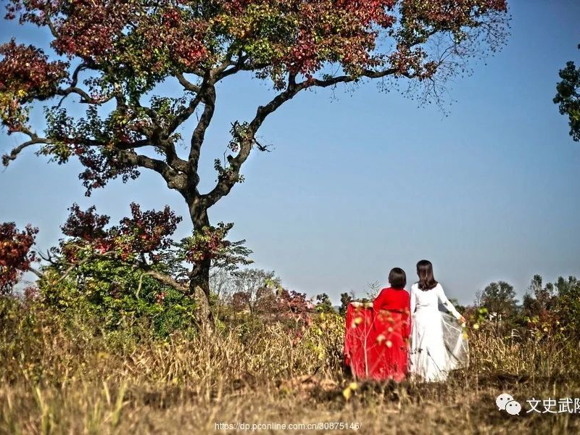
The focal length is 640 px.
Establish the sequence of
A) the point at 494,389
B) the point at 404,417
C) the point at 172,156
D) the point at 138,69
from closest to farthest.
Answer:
the point at 404,417 → the point at 494,389 → the point at 138,69 → the point at 172,156

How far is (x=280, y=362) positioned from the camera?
30.1ft

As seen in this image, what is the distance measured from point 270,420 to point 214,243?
5764 millimetres

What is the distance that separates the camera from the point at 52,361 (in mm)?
7895

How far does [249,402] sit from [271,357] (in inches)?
117

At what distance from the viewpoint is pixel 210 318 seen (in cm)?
1190

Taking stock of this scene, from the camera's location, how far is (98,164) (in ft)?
41.8

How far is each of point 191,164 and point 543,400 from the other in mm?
7704

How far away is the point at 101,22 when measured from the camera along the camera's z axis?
10.4m

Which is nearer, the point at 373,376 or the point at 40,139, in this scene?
the point at 373,376

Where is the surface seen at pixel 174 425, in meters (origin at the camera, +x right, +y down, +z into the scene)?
(-0.98, 1.77, 5.47)

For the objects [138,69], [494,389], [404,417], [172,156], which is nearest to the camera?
[404,417]

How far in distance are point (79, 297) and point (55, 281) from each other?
87 cm

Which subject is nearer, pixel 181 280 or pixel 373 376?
pixel 373 376

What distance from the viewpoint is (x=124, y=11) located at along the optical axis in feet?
34.2

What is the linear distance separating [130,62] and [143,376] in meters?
5.18

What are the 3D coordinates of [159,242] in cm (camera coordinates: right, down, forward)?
(-241, 46, 1186)

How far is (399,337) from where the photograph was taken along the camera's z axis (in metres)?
8.52

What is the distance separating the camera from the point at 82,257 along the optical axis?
38.8 ft

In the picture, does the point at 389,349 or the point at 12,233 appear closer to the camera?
the point at 389,349

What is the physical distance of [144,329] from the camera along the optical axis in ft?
30.6

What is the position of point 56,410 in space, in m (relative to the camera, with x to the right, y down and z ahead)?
(-2.01, 1.66, 5.53)

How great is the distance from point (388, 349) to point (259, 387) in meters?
2.10
